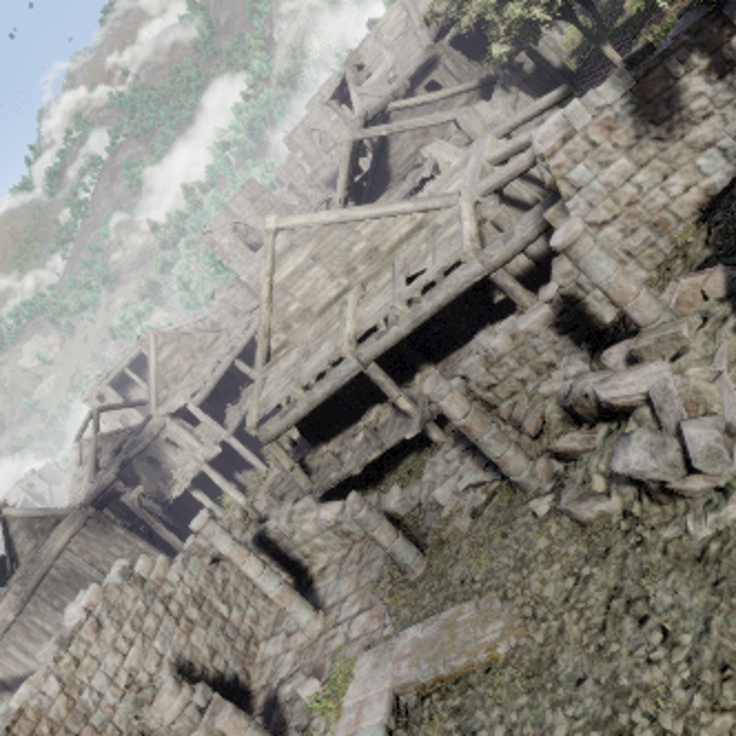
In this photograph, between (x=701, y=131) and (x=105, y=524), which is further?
(x=105, y=524)

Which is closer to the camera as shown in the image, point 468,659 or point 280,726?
point 468,659

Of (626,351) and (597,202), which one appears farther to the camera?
(597,202)

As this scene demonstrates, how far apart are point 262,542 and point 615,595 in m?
11.4

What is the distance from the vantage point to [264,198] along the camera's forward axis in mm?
51171

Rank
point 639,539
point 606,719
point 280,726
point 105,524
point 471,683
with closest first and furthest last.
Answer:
point 606,719 → point 639,539 → point 471,683 → point 280,726 → point 105,524

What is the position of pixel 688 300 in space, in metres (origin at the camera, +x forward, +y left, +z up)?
(12.19, -4.91, 1.10)

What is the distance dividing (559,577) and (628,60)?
28.9ft

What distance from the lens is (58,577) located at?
27.9 meters

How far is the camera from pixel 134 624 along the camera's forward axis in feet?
54.3

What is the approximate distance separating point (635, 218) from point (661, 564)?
653 cm

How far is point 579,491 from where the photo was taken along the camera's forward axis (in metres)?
12.4

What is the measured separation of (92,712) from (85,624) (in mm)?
1862

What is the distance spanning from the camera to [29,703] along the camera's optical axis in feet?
45.6

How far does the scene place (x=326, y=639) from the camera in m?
16.9

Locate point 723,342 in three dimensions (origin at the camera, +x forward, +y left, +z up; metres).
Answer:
(10.86, -4.81, 0.39)

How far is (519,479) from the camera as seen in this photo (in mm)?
13859

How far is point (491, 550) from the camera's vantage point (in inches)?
546

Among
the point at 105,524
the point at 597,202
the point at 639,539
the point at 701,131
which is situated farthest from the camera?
the point at 105,524

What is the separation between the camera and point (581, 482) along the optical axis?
1277cm

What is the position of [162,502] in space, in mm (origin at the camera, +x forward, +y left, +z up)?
(35448, 10639, -6870)

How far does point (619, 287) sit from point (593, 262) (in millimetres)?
564

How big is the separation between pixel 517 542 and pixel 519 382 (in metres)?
3.84
